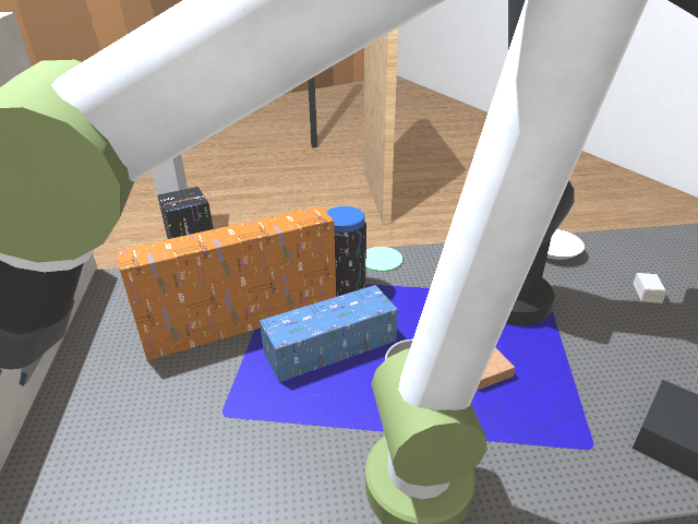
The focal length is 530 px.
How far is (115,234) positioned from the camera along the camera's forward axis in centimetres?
244.4

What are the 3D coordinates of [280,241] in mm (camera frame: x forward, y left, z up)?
(842, 107, 32)

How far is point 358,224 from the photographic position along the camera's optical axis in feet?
2.978

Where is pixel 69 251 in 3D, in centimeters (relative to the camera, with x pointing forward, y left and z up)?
(33.8, 17.7, 0.7)

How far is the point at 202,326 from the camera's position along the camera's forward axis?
861 mm

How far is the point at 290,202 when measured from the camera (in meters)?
2.688

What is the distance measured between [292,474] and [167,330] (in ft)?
1.019

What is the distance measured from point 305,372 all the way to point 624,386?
18.81 inches

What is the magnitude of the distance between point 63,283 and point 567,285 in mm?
875

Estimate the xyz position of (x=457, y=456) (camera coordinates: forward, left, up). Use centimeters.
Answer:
(54.9, -11.2, -20.0)

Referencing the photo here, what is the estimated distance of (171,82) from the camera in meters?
0.312

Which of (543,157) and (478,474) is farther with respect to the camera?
(478,474)

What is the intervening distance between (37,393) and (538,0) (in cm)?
82.4

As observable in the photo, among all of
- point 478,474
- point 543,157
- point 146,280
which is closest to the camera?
point 543,157

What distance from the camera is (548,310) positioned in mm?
912

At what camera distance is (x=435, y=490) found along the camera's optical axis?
60.6cm

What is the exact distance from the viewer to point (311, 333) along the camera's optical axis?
0.798 metres

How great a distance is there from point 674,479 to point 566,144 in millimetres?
517

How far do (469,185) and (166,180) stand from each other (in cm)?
162.5

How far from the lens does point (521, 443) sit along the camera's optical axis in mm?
713

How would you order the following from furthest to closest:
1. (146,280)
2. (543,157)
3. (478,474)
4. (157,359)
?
(157,359)
(146,280)
(478,474)
(543,157)

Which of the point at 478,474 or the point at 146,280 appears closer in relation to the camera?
the point at 478,474

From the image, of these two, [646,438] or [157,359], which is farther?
[157,359]
